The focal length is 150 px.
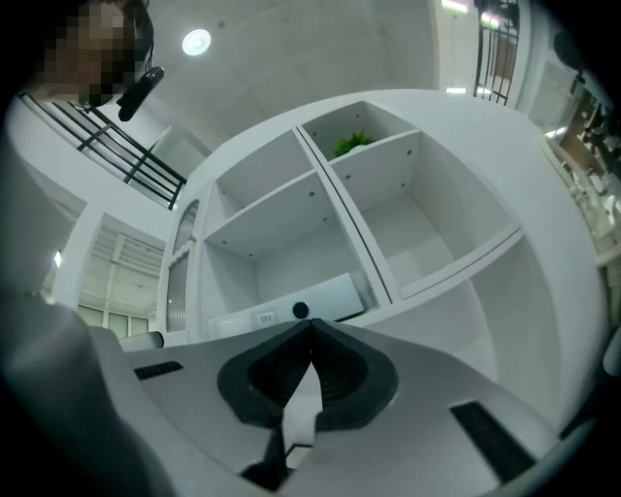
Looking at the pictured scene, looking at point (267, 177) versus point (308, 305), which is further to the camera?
point (267, 177)

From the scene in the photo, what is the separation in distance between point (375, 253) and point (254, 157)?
58.8 cm

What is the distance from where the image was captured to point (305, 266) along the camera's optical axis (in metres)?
0.51

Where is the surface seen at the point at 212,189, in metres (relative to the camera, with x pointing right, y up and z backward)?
(-0.399, 0.241, -0.515)

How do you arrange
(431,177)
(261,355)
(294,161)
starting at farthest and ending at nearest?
(294,161), (431,177), (261,355)

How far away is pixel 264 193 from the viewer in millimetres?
682

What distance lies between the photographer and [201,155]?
241.8cm

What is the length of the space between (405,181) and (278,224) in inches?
17.01

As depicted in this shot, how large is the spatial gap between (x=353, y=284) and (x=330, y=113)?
598mm

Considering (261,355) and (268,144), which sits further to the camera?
(268,144)

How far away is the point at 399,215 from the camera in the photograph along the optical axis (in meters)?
0.44

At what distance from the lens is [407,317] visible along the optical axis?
0.34 metres

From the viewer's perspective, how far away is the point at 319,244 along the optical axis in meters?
0.52

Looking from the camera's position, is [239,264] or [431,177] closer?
[431,177]

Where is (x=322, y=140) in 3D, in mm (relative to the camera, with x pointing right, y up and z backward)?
(50, 438, -514)

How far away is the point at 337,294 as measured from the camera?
20.3 cm

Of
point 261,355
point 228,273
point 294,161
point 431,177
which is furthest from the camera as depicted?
point 294,161

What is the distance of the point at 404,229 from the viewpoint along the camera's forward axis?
423 mm

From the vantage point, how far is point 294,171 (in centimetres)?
62.3

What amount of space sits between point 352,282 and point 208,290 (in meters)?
0.38

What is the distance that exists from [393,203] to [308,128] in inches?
16.58

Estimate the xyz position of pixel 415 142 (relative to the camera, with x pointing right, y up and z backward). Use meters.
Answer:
(0.275, 0.277, -0.283)

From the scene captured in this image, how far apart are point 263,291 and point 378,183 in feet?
1.78
